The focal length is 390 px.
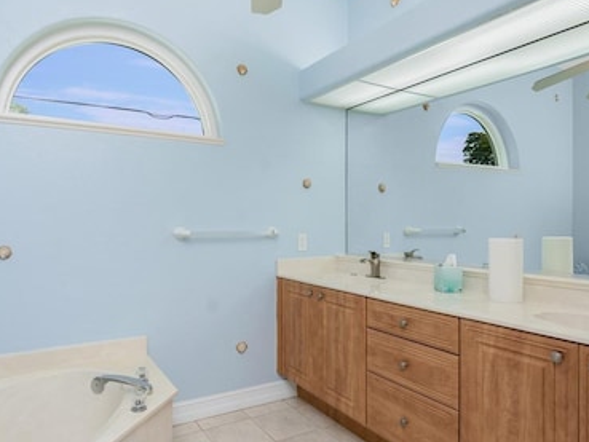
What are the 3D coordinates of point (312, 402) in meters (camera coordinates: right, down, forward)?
(0.10, 1.25, 2.69)

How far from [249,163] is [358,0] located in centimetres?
159

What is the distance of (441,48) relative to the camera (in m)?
2.09

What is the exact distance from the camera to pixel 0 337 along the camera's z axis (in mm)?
1845

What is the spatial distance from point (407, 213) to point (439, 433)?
1375mm

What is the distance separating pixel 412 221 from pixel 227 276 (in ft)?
4.22

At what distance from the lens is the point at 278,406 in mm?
2665

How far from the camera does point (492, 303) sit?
183 cm

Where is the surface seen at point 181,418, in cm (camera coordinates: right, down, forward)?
(-72, 124, 237)

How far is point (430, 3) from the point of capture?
201 cm

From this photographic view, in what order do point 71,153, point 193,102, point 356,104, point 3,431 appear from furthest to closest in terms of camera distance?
point 356,104 > point 193,102 > point 71,153 > point 3,431

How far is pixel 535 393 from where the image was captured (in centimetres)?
140

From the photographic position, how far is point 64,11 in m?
2.01

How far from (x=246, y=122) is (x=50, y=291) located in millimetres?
1580

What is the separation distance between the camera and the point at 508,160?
7.24ft

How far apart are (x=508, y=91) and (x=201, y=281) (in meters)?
2.09

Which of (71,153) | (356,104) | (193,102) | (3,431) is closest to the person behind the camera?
(3,431)

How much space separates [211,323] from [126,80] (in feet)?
5.30

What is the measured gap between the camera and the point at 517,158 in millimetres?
2155

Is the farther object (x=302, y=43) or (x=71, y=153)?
(x=302, y=43)

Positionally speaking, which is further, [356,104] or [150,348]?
[356,104]

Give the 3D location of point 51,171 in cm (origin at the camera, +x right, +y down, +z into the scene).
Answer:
(-131, -27, 196)

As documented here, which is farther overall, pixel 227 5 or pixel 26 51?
pixel 227 5
